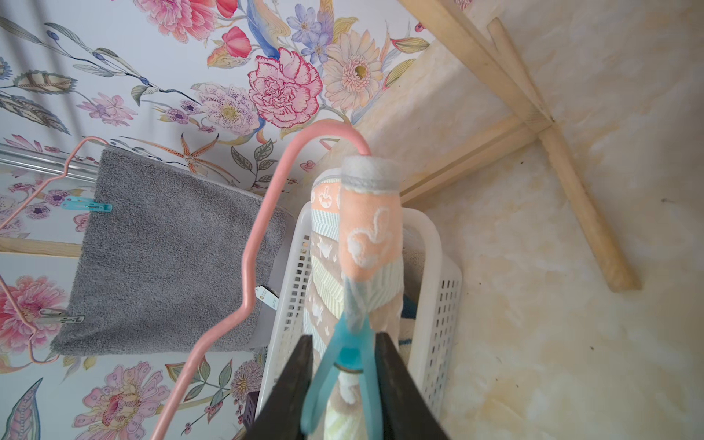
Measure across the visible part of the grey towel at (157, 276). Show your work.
Physical size ≈ 35.7 cm
Opposite edges: (137, 353), (186, 172)
Size in pixels = sqrt((186 - 137)^2 + (353 - 172)^2) = 188 px
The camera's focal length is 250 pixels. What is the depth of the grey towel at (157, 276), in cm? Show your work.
Depth = focal length * physical size / size in pixels = 250 * 35.7 / 188 = 47.5 cm
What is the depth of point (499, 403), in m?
0.215
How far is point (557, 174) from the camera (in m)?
0.195
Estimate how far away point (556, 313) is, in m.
0.197
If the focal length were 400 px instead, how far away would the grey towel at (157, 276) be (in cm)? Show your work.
Depth = focal length * physical size / size in pixels = 400 * 35.7 / 188 = 76.0 cm
